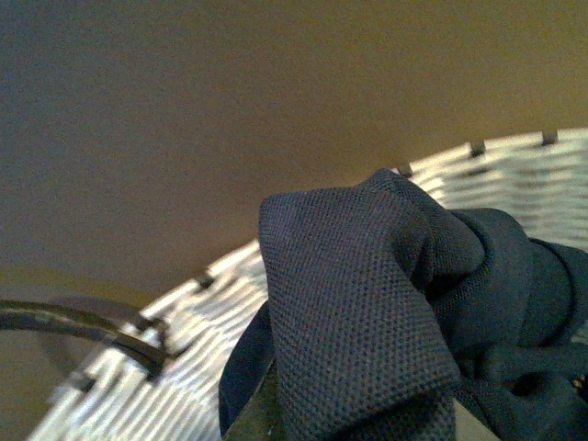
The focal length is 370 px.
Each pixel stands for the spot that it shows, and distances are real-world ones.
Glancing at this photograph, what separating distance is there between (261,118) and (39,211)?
0.333 ft

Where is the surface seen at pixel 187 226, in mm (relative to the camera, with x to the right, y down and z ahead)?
(-51, 1, 176)

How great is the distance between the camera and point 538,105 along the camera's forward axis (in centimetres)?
20.2

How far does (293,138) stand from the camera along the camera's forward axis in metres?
0.163

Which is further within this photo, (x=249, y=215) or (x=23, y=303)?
(x=249, y=215)

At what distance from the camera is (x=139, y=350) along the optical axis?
0.533 feet

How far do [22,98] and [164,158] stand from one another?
0.051 metres

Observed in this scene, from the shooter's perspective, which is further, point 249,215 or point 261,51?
point 249,215

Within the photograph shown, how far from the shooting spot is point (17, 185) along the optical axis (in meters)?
0.145

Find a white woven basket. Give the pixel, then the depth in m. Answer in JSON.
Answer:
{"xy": [183, 321], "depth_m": 0.177}

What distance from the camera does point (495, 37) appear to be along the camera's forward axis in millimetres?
172

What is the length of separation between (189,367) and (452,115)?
188 millimetres

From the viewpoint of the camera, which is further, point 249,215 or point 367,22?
point 249,215

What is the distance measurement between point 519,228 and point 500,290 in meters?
0.028

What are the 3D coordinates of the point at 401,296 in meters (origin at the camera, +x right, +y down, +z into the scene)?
(0.019, 0.013, 0.064)

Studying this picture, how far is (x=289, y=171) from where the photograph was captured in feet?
0.563

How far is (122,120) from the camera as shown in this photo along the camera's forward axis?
0.457 ft

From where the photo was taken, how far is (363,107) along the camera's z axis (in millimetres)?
168
